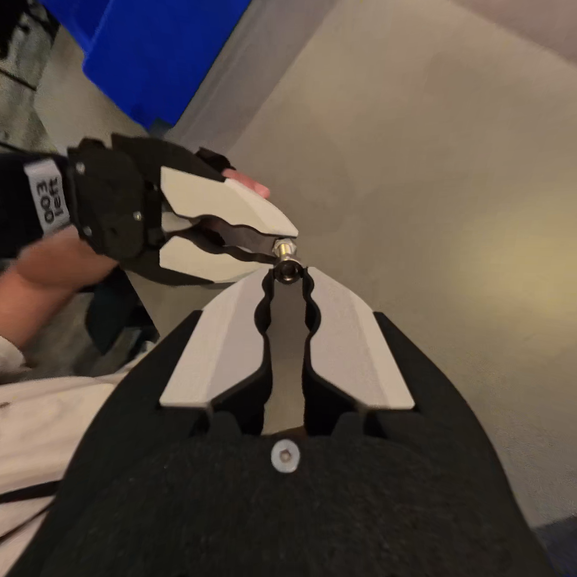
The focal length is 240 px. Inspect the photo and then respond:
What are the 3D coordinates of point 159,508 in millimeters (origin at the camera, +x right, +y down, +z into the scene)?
(-23, 38, 42)

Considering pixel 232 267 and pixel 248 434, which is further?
pixel 248 434

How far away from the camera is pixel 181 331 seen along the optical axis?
3.33 inches

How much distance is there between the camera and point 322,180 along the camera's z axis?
22.7 cm

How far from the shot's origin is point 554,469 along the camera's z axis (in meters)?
0.160

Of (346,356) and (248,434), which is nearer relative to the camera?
(346,356)

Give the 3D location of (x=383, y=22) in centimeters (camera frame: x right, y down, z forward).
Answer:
(8.0, -22.3, 20.2)

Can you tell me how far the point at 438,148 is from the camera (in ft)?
0.614

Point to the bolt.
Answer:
[285, 249]

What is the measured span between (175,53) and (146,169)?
19.4cm

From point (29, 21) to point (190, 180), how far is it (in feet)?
11.604

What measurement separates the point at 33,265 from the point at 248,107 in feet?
1.165

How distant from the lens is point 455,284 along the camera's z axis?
7.20 inches

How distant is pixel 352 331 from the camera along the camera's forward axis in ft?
0.279

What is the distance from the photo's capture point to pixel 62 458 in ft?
1.063

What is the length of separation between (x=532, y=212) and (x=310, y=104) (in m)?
0.202

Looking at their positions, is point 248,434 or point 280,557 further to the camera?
point 248,434

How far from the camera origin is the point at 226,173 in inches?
6.65
